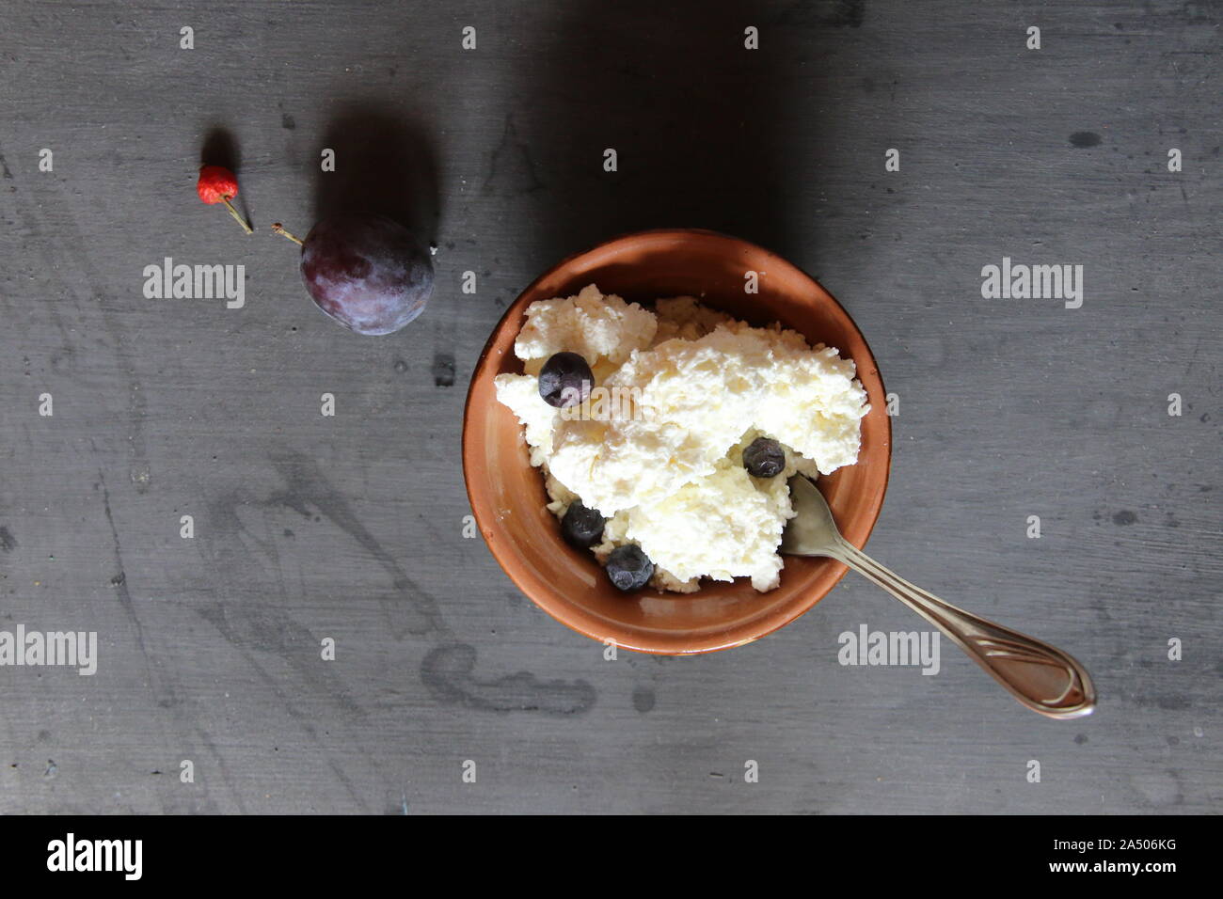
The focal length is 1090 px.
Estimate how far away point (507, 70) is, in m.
0.380
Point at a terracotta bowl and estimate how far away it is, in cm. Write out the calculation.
Position in the image: (525, 489)
Endpoints: (587, 633), (749, 244)
Apparent size = √((749 - 587)² + (633 - 244)²) = 421 px
Physical size ≈ 12.9 cm
Depth = focal length · physical size / apparent size = 1090 · 12.9 / 421 = 33.4 cm
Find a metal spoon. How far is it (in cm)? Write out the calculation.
Position in the image: (970, 631)
Endpoints: (791, 499), (1092, 710)
Apparent size = √((1092 - 791)² + (710 - 499)²) = 368 px
Physical size ≈ 10.3 cm
Depth = focal length · physical size / apparent size = 1090 · 10.3 / 368 = 30.5 cm
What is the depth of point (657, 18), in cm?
37.9
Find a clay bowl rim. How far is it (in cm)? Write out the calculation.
Position in the image: (590, 621)
Endpoints: (659, 654), (663, 228)
Apparent size = √((663 - 659)² + (654 - 228)²) = 426 px
Physical size ≈ 12.9 cm
Depth = focal length · physical size / apparent size = 1090 · 12.9 / 426 = 33.0 cm
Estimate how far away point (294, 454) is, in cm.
38.4
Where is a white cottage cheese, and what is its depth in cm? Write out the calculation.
Position in the image: (683, 428)
Endpoints: (500, 377), (830, 472)
Apparent size = √((830 - 500)² + (472 - 377)²) = 343 px
Physical size ≈ 10.0 cm
Depth = focal length · physical size / apparent size = 1090 · 10.0 / 343 = 31.8 cm
